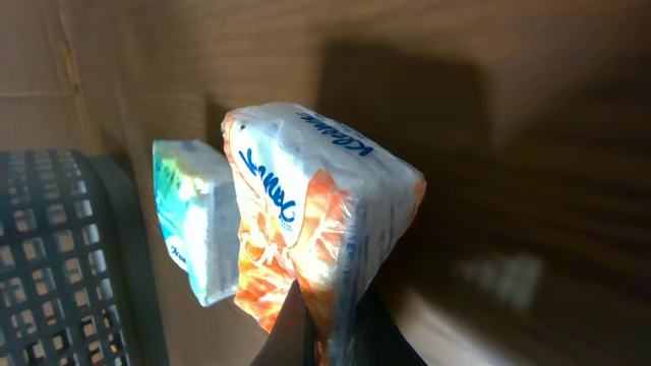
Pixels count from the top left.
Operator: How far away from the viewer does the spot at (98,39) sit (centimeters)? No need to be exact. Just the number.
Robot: 38
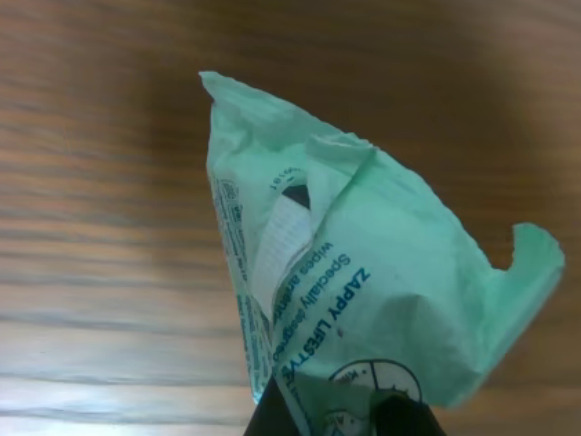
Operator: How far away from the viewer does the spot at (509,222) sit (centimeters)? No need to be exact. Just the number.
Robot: 20
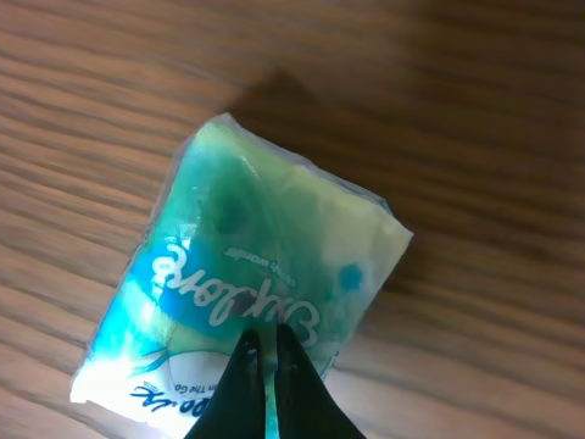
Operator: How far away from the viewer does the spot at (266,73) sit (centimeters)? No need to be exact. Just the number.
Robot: 11
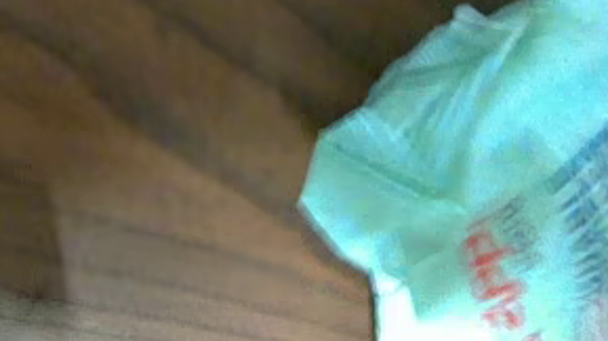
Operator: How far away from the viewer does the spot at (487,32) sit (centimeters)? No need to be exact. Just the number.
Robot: 13
